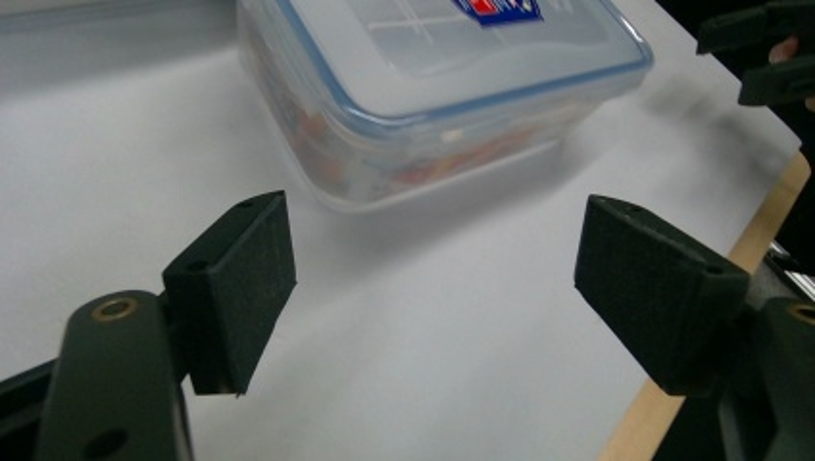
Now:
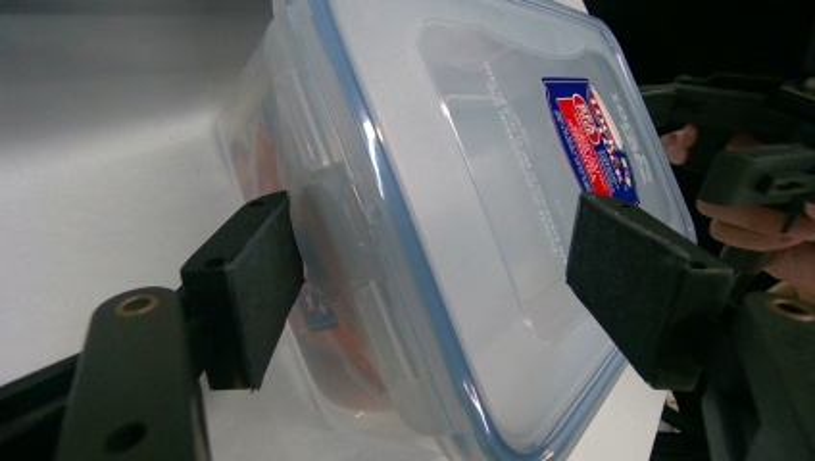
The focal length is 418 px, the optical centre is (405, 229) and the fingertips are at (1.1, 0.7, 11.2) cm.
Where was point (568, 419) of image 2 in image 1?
[435, 111]
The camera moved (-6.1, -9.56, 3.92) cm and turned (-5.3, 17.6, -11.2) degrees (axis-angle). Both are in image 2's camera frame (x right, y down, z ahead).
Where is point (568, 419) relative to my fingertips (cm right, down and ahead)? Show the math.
Same point in image 1: (435, 111)
Lens distortion: small
Corrected for the turn = (435, 111) rotated by (5.3, -17.6, 11.2) degrees = (332, 61)
Shift in y = 61 − 419 = -358 px
Pixels from centre = 61 − 229 = -168 px
Depth = (focal length × move down − pixels from centre × move ahead) / shift = (418 × (-9.56) − (-168) × 3.92) / (-358) = (-3996.08 − (-658.56)) / (-358) = -3337.52 / (-358) = 9.3 cm
Right of the camera = (x − centre x) × depth / focal length = (568 − 405) × 9.3 / 418 = 3.6 cm
Down from the camera = (y − centre y) × depth / focal length = (419 − 229) × 9.3 / 418 = 4.2 cm
From the fingertips = (right, down, depth) − fingertips = (3.6, 4.2, 9.3) − (1.1, 0.7, 11.2) = (2.5, 3.5, -1.9) cm
If I closed now, would that point be between the fingertips? no
